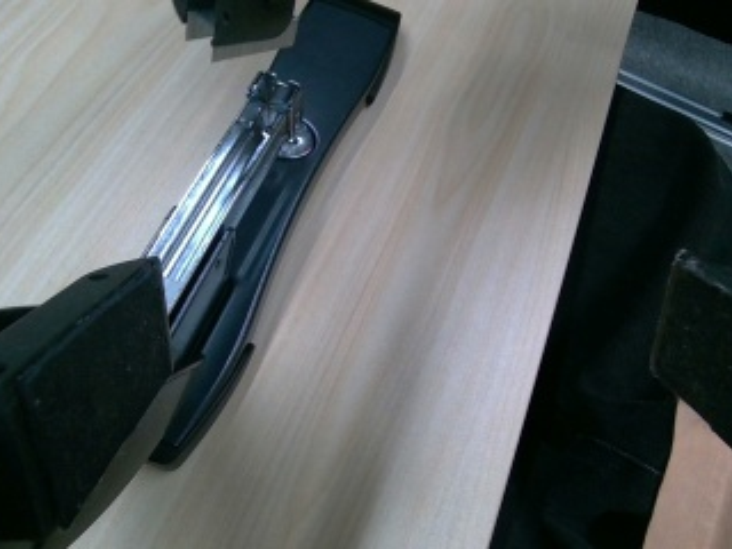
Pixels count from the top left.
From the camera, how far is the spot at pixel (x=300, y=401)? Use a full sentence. Measured from the camera, the spot at pixel (x=300, y=401) is 189 millimetres away.
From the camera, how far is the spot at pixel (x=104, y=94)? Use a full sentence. Measured from the camera, the spot at pixel (x=104, y=94) is 232 millimetres away.
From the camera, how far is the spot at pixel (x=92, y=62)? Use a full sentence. Measured from the camera, the spot at pixel (x=92, y=62) is 238 millimetres away.
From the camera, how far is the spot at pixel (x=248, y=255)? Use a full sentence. Measured from the camera, the spot at pixel (x=248, y=255) is 192 millimetres away.
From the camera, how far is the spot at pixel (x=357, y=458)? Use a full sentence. Measured from the camera, the spot at pixel (x=357, y=458) is 184 millimetres away.
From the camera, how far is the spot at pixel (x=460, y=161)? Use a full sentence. Measured from the camera, the spot at pixel (x=460, y=161) is 240 millimetres away.
